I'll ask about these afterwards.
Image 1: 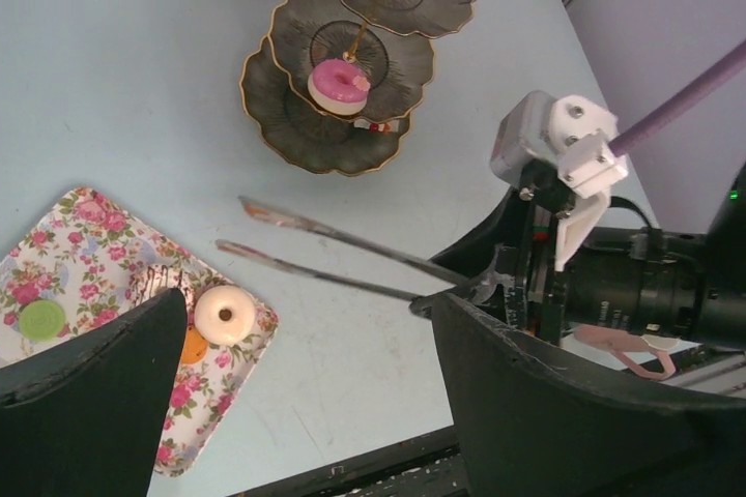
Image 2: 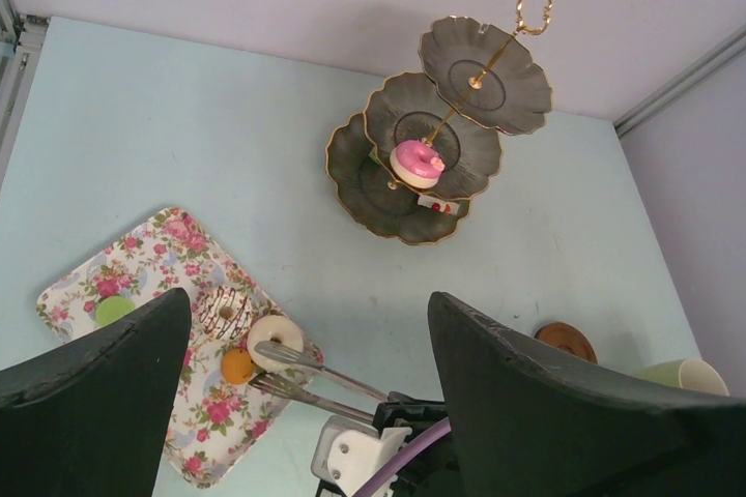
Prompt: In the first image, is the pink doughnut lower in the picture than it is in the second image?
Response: no

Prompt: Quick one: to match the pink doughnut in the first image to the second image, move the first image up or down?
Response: down

